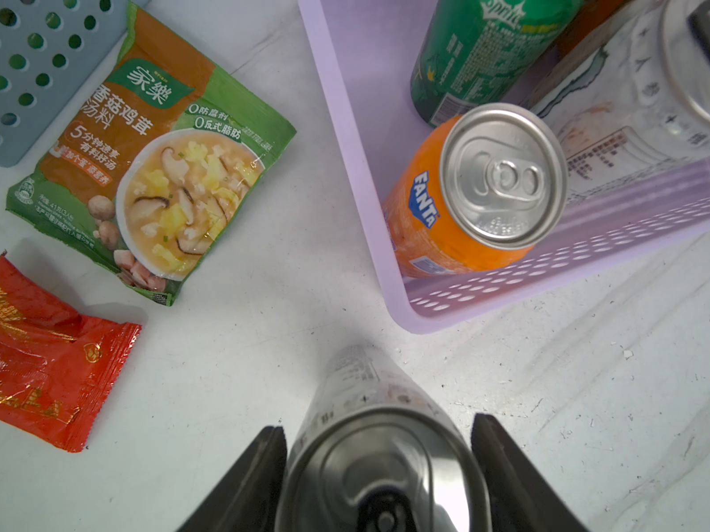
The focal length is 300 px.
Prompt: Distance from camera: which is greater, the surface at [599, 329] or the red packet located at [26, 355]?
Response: the surface at [599, 329]

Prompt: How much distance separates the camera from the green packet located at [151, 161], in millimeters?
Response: ~200 millimeters

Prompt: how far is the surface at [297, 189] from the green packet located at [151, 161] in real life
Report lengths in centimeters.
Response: ~9.5 centimeters

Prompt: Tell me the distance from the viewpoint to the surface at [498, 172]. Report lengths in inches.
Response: ~4.5 inches

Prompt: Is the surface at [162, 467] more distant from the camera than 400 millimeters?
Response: no

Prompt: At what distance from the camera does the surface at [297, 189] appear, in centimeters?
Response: ~21.9 centimeters

